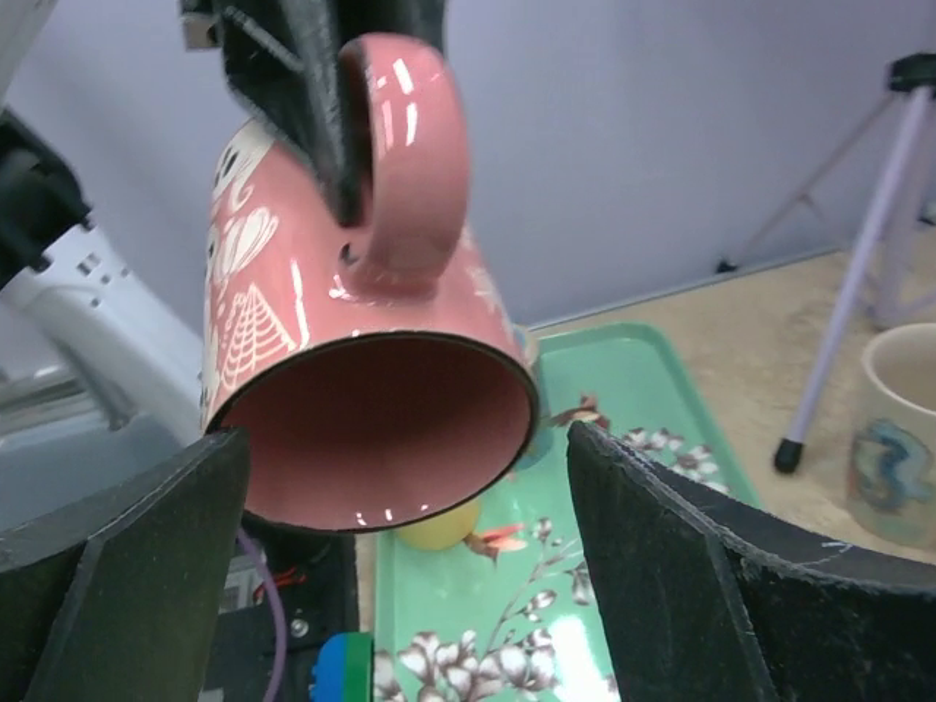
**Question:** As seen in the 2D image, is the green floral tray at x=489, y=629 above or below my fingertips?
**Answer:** Below.

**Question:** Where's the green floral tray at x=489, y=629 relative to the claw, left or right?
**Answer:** Right.

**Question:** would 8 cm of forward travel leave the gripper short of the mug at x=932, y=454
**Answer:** Yep.

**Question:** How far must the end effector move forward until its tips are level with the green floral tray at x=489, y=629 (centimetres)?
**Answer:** Approx. 9.7 cm.

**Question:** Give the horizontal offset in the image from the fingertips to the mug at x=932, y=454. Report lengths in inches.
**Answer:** Right: 12.8 in.

